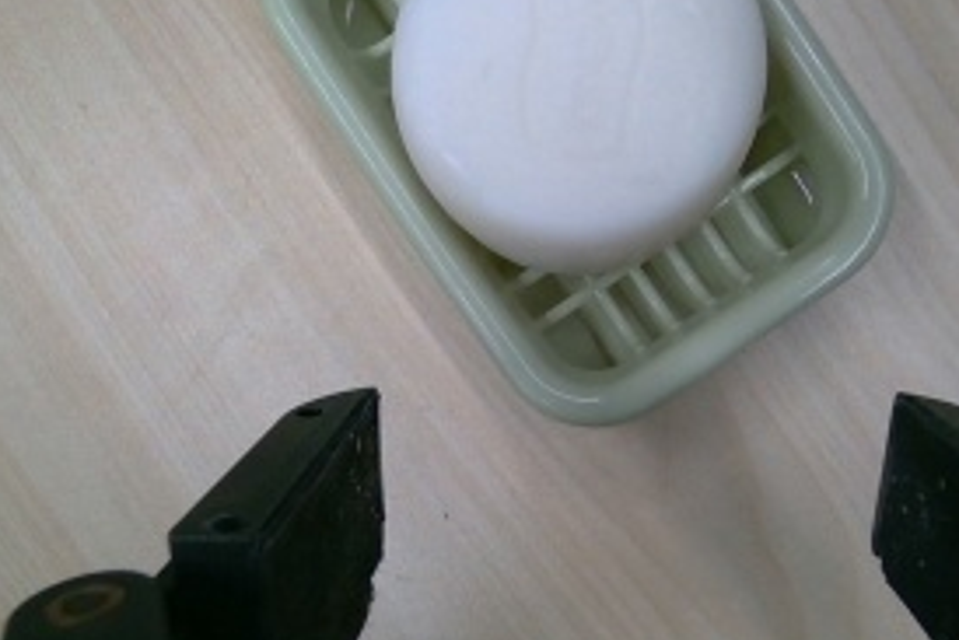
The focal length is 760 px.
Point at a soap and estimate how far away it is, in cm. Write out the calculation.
Location: (579, 68)
Opposite edges: (397, 117), (757, 117)
Apparent size = 757 - 397 = 360 px
Actual size ≈ 6.1 cm
Depth = focal length · actual size / apparent size = 760 · 6.1 / 360 = 12.9 cm
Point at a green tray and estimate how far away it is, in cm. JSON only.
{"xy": [600, 340], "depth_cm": 17.0}
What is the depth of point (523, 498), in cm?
18.1
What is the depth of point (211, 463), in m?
0.185
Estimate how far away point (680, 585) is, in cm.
18.1
